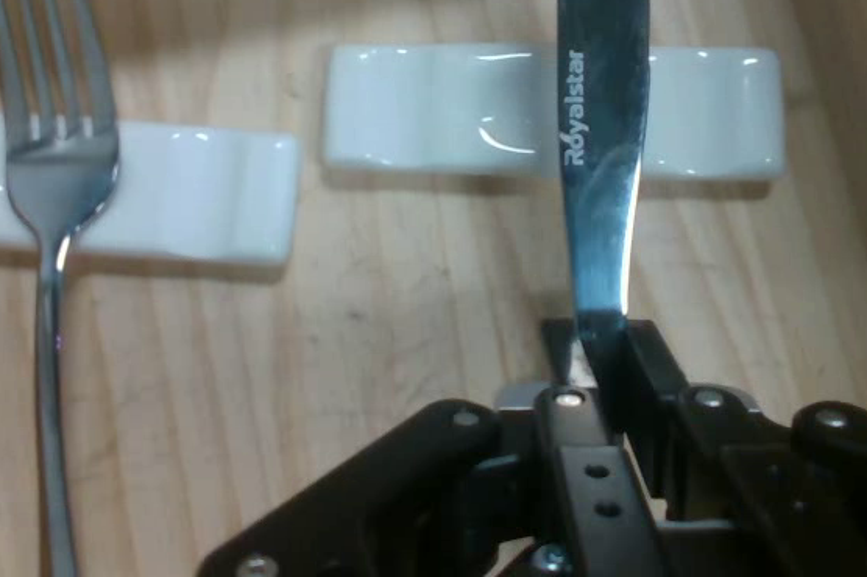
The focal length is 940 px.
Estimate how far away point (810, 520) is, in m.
0.100
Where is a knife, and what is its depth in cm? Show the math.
Position in the image: (601, 95)
Edge pixels: (559, 127), (644, 127)
Apparent size = 644 − 559 = 85 px
Actual size ≈ 1.6 cm
Depth = focal length × actual size / apparent size = 940 × 1.6 / 85 = 17.7 cm
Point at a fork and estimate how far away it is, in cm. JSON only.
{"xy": [50, 141], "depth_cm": 25.4}
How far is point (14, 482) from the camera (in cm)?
24.2
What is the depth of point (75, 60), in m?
0.259
